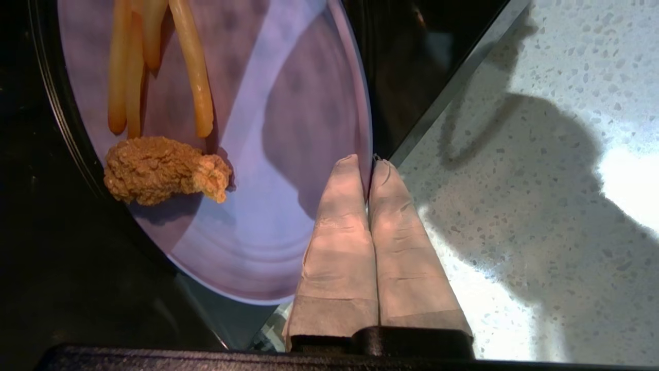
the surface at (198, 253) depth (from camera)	20cm
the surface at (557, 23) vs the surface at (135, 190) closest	the surface at (557, 23)
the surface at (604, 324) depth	16cm
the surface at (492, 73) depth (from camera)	16cm
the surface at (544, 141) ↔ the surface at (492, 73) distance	4cm
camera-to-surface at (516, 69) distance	15cm
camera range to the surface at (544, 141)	15cm
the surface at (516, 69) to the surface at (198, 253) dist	19cm
